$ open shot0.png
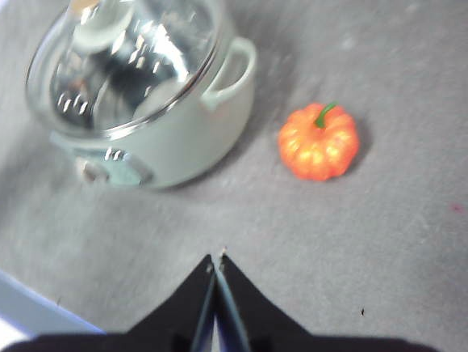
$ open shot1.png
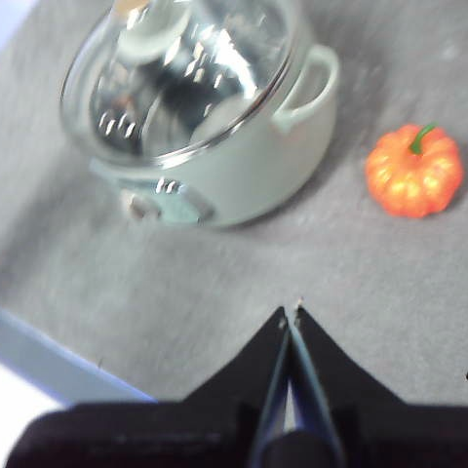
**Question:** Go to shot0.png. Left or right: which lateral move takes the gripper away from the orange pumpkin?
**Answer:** Left

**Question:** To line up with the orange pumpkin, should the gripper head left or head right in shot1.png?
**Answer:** Right

